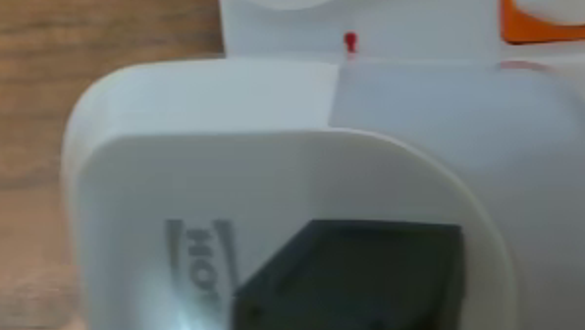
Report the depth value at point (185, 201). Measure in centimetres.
roughly 7.3 centimetres
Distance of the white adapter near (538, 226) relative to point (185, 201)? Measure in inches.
roughly 1.5 inches
